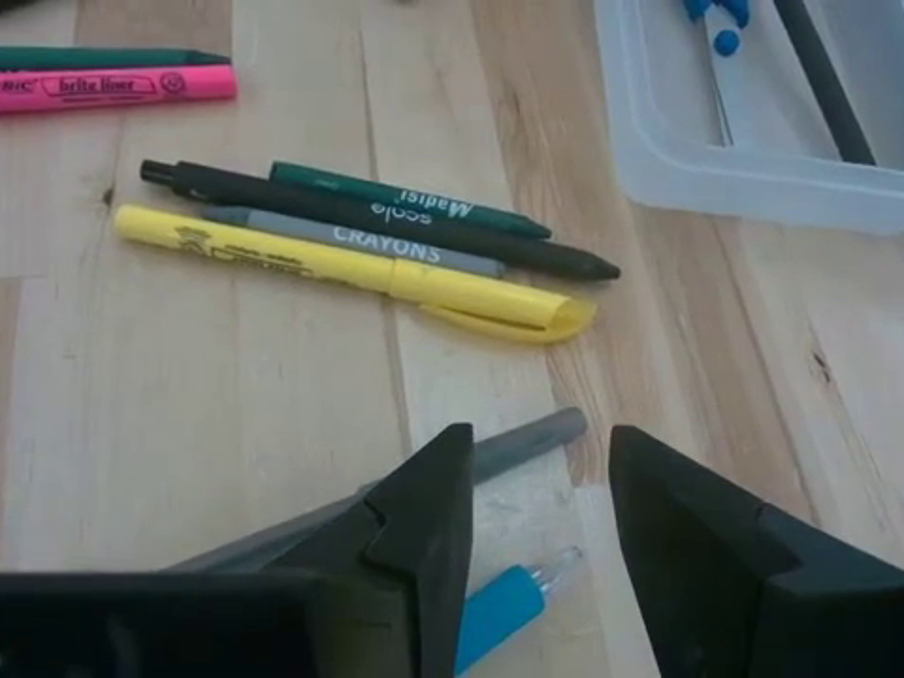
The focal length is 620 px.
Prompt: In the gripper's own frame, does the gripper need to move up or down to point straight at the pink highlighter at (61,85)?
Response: up

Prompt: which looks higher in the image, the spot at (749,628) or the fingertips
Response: the fingertips

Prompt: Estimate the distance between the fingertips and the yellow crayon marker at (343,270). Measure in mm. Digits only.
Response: 91

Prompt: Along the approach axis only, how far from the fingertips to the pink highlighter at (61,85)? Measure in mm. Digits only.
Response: 91

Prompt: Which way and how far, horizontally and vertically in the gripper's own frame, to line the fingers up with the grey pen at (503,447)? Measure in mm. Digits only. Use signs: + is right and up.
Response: [-6, -31]

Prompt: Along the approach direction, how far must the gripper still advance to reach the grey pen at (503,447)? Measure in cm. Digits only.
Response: 5.3

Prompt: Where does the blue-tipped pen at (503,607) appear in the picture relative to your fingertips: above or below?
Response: below

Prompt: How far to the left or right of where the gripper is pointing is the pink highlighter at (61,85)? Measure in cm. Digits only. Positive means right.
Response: -13.2

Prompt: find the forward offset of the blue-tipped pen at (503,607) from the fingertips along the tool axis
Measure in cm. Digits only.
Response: 2.0

